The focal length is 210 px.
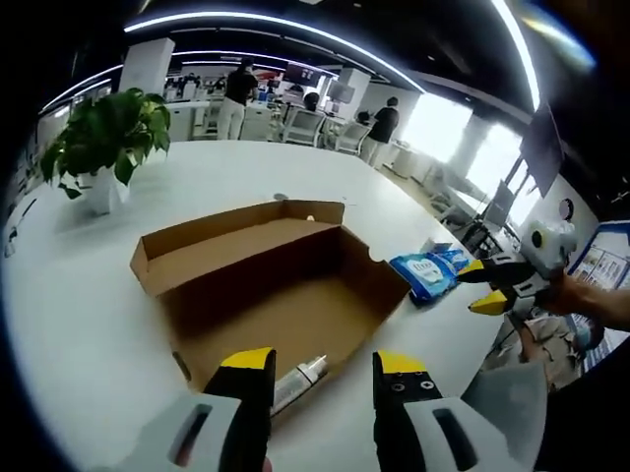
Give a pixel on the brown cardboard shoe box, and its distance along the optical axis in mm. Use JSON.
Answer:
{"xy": [285, 296], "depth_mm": 308}

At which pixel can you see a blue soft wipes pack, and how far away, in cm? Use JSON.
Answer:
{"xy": [428, 274], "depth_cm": 40.4}

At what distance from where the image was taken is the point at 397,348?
0.297 meters

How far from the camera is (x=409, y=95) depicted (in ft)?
11.957

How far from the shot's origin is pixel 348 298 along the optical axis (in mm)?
344

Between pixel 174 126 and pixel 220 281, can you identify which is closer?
pixel 220 281

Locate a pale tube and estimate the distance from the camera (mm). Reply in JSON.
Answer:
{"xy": [297, 382], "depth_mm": 194}

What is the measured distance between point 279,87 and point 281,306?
6.313m

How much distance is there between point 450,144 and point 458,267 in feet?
14.801

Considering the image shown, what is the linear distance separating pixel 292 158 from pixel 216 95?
2.228 meters

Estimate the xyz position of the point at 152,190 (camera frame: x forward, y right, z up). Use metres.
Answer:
(0.384, -0.452, 0.169)

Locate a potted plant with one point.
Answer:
[103,134]

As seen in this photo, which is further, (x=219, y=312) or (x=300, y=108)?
(x=300, y=108)

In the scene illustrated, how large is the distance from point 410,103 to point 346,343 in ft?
18.054

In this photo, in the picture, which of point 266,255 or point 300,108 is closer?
point 266,255

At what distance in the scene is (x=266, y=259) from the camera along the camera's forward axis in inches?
10.16

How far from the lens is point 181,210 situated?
0.369 meters

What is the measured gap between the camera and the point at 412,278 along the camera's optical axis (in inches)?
14.67

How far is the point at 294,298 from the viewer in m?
0.311

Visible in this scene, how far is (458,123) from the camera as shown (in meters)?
3.086

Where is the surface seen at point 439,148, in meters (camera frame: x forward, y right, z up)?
(3.663, 2.569, 2.357)
